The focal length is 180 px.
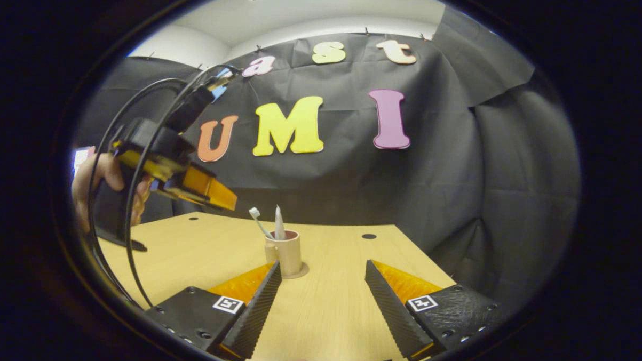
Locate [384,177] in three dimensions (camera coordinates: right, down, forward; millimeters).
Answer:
(244, -13, 628)

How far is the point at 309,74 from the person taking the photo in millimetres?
738

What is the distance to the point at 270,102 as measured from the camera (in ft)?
2.563

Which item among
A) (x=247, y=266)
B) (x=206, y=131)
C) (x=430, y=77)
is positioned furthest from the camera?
(x=206, y=131)

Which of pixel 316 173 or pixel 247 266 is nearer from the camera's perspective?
pixel 247 266

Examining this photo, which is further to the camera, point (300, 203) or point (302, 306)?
point (300, 203)

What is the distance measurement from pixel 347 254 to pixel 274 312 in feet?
0.905

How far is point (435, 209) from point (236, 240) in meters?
0.748

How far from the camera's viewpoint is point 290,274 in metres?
0.309

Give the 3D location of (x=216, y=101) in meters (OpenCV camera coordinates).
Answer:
(-0.705, -0.615, 0.890)

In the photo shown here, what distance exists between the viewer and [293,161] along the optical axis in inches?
28.92

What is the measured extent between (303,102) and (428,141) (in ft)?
1.915

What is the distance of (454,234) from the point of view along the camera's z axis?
1.719 feet

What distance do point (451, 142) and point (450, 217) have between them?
1.134 ft

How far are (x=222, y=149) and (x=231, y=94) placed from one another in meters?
0.440

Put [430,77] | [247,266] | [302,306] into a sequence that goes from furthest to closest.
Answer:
[430,77], [247,266], [302,306]

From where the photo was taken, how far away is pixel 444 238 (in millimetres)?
543

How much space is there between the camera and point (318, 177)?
702mm

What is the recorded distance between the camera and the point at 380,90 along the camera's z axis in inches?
23.40

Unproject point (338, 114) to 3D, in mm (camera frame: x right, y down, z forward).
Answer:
(71, -315, 676)

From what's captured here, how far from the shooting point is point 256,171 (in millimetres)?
777

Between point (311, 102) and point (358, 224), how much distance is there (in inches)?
25.72
